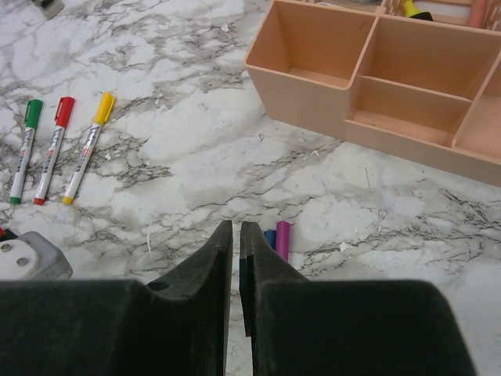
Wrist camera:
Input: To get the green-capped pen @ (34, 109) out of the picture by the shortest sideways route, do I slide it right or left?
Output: Left
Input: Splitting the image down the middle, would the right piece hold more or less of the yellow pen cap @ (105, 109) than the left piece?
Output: Less
